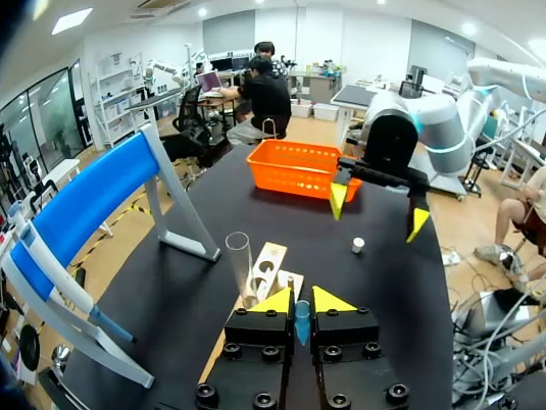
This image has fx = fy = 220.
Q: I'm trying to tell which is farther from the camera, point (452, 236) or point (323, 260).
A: Point (452, 236).
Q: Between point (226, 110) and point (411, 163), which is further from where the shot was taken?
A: Point (226, 110).
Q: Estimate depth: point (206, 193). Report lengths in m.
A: Approximately 0.595 meters.
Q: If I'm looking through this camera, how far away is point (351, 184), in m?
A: Approximately 0.491 meters.
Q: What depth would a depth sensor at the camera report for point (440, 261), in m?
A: Approximately 0.366 meters.
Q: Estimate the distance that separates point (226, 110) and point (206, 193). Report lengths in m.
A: Approximately 2.489 meters.
